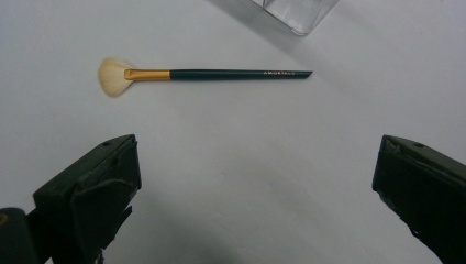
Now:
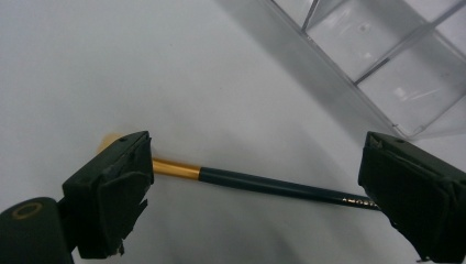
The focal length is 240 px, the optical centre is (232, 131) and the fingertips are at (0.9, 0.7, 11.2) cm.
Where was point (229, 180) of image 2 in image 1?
[190, 75]
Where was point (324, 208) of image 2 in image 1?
[257, 84]
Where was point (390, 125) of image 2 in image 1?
[289, 29]
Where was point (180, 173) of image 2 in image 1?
[157, 76]
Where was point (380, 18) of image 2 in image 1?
out of view
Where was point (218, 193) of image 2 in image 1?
[184, 87]
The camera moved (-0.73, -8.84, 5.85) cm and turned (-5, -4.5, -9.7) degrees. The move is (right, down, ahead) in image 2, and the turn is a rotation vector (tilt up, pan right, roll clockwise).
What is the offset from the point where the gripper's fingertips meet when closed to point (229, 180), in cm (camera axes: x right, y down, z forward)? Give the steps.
Same point in image 1: (190, 75)
Lens distortion: small
Without the rotation = (190, 75) rotated by (5, 4.5, 9.7) degrees = (220, 48)
Disparity in y = 48 - 180 = -132 px
Pixels from centre = 48 - 131 = -83 px
Depth = (focal length · move down - pixels from centre · move ahead) / disparity = (240 · (-8.84) - (-83) · 5.85) / (-132) = (-2121.6 - (-485.55)) / (-132) = -1636.05 / (-132) = 12.4 cm
Right of the camera = (x - centre x) · depth / focal length = (229 - 232) · 12.4 / 240 = -0.2 cm
Down from the camera = (y - centre y) · depth / focal length = (180 - 131) · 12.4 / 240 = 2.5 cm
From the fingertips = (right, down, depth) - fingertips = (-0.2, 2.5, 12.4) - (0.9, 0.7, 11.2) = (-1.1, 1.8, 1.2) cm
Is that point where the fingertips would close? no
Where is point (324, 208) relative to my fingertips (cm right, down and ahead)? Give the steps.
Same point in image 1: (257, 84)
Lens distortion: small
Without the rotation = (257, 84) rotated by (5, 4.5, 9.7) degrees = (287, 68)
Disparity in y = 68 - 208 = -140 px
Pixels from centre = 68 - 131 = -63 px
Depth = (focal length · move down - pixels from centre · move ahead) / disparity = (240 · (-8.84) - (-63) · 5.85) / (-140) = (-2121.6 - (-368.55)) / (-140) = -1753.05 / (-140) = 12.5 cm
Right of the camera = (x - centre x) · depth / focal length = (324 - 232) · 12.5 / 240 = 4.8 cm
Down from the camera = (y - centre y) · depth / focal length = (208 - 131) · 12.5 / 240 = 4.0 cm
From the fingertips = (right, down, depth) - fingertips = (4.8, 4.0, 12.5) - (0.9, 0.7, 11.2) = (3.9, 3.3, 1.3) cm
Is that point where the fingertips would close? no
